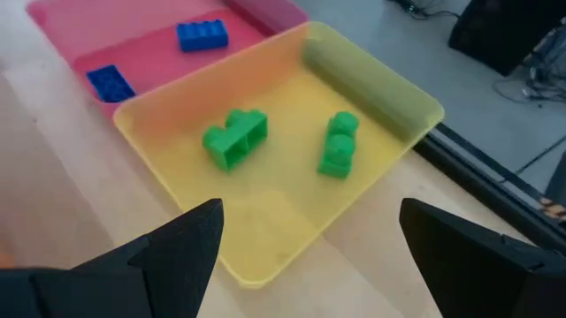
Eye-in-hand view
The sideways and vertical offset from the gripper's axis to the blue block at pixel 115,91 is 7.3in left and 0.8in up.
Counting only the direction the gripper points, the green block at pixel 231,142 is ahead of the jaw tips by 6.2in.
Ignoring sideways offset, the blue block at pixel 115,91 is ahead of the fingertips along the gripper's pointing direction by 7.9in.
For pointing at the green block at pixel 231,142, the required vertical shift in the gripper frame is down.
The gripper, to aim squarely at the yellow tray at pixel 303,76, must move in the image up.
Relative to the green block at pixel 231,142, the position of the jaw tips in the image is lower.
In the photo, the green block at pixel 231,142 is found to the left of the gripper.
